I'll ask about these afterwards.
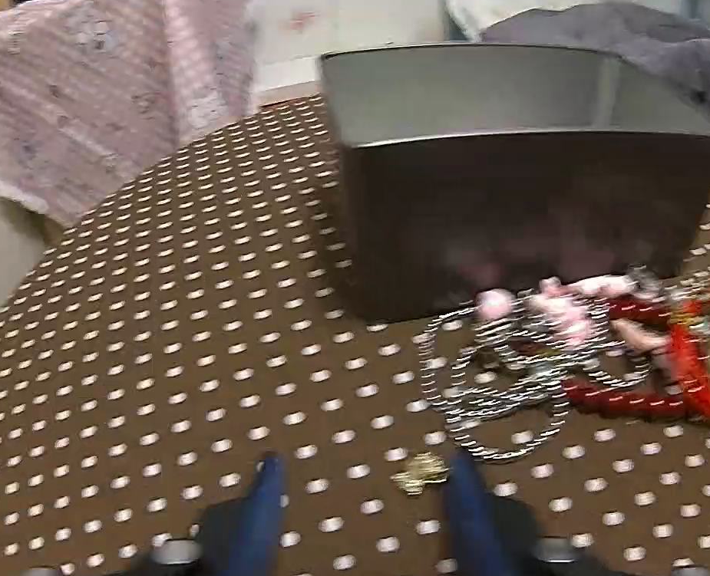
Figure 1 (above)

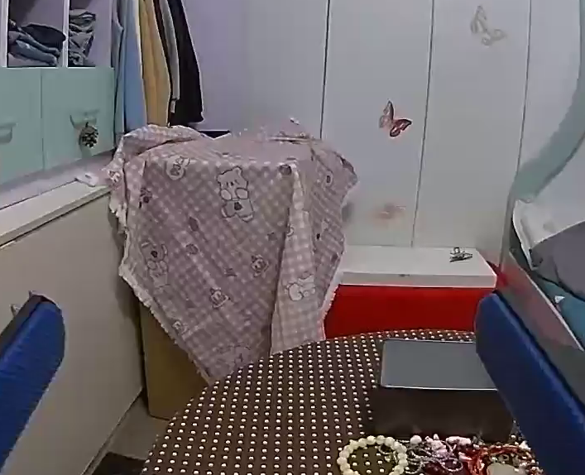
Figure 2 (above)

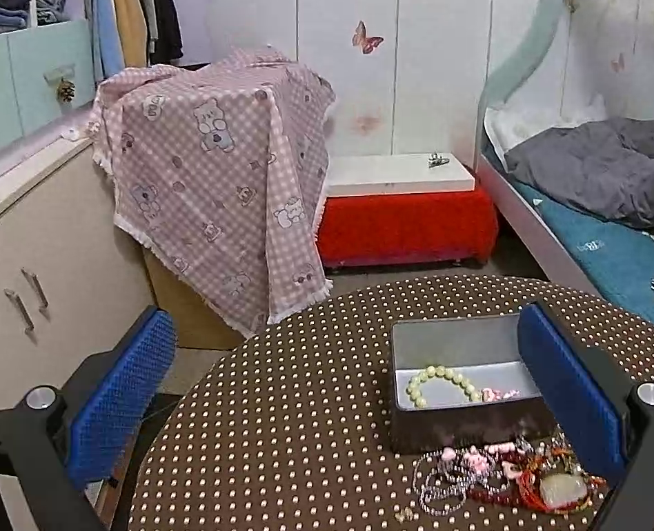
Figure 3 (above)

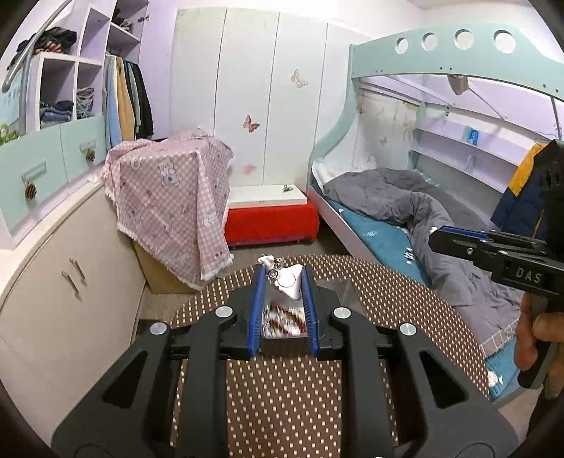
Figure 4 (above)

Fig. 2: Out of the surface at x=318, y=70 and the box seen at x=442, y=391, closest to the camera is the box seen at x=442, y=391.
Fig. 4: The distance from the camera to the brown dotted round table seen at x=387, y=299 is 14 inches.
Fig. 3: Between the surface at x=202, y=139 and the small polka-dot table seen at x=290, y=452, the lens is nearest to the small polka-dot table seen at x=290, y=452.
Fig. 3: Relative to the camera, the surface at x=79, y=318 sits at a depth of 34 inches.
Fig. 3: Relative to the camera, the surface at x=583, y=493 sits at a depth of 10 inches.
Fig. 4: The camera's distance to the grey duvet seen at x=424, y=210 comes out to 39 inches.
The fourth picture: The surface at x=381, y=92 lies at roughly 61 inches from the camera.
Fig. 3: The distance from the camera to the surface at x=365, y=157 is 67 inches.
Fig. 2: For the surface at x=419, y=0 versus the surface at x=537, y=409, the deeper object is the surface at x=419, y=0.
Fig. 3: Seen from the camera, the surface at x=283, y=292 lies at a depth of 42 inches.
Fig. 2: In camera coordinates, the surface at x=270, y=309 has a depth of 51 inches.
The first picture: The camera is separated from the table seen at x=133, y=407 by 6 inches.
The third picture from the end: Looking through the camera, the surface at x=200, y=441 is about 18 inches away.
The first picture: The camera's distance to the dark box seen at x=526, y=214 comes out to 5 inches.
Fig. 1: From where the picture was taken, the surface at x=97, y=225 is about 9 inches away.
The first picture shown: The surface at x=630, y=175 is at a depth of 5 inches.
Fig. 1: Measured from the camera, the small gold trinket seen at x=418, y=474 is 5 inches away.
